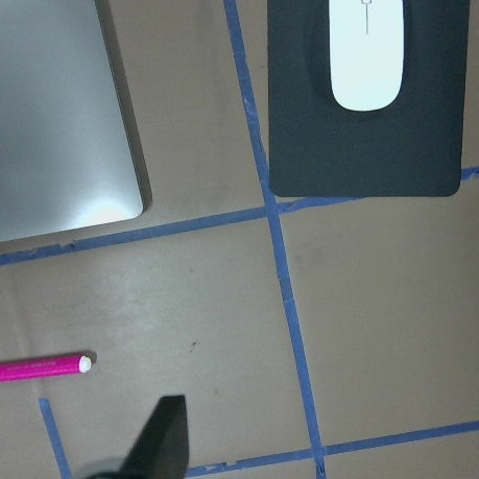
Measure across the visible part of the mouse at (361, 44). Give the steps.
True span ≈ 5.8 cm
Endpoints: (330, 44), (403, 44)
Apparent span = 403 - 330 = 73 px
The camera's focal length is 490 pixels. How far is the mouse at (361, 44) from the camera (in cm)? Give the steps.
Depth = focal length · true span / apparent span = 490 · 5.8 / 73 = 38.9 cm
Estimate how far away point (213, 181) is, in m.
0.423
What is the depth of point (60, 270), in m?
0.439
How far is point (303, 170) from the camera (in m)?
0.420
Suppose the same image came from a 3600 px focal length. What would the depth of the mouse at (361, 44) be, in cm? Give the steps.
Depth = focal length · true span / apparent span = 3600 · 5.8 / 73 = 286.0 cm
